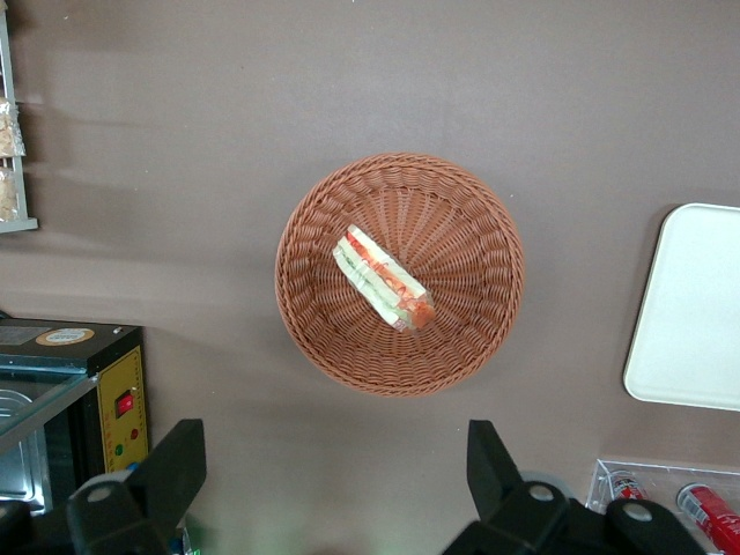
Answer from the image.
Q: Does the round reddish-brown basket at (461,230) need a smaller clear spot on the shelf than the sandwich before the robot sets it down?
A. no
B. yes
A: A
Q: For the part of the cream tray at (694,311) to be kept by the crop, which half of the frame should be trimmed off, left or right?
A. left
B. right
A: A
Q: In which direction, left or right, would the cream tray at (694,311) travel across the frame if it were taken away from the middle?
A. right
B. left
A: A
Q: Which one is the better candidate to be covered up by placing the other over it, the round reddish-brown basket at (461,230) or the sandwich?
A. the sandwich
B. the round reddish-brown basket
A: A
